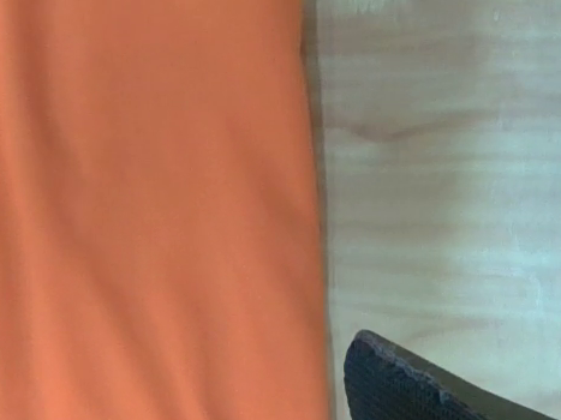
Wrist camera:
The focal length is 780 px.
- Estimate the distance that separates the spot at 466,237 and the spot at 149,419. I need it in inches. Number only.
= 5.2
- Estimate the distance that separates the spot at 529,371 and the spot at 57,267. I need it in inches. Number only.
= 6.5
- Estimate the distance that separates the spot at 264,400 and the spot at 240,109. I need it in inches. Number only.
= 4.1
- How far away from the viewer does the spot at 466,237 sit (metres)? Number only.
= 0.265
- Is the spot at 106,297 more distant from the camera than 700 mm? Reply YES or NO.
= NO
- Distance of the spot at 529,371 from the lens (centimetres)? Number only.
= 26.7
